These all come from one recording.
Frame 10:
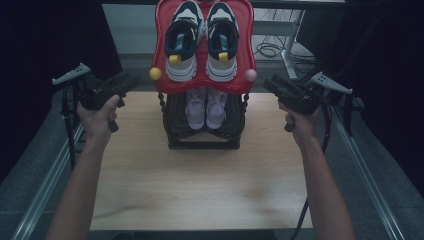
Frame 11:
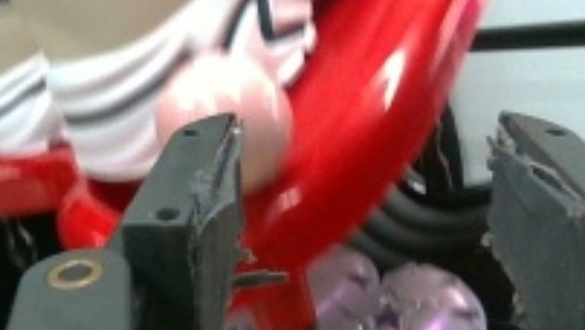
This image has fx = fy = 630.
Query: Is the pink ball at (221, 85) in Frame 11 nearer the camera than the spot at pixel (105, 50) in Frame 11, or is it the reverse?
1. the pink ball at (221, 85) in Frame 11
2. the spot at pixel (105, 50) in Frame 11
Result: 1. the pink ball at (221, 85) in Frame 11
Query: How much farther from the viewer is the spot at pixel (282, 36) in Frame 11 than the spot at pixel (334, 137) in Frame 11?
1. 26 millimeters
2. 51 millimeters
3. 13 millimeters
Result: 2. 51 millimeters
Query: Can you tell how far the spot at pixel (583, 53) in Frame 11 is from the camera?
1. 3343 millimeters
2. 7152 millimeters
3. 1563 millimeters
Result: 3. 1563 millimeters
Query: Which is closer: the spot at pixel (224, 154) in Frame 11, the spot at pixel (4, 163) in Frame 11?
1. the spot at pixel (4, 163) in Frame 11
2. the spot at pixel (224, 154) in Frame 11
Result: 2. the spot at pixel (224, 154) in Frame 11
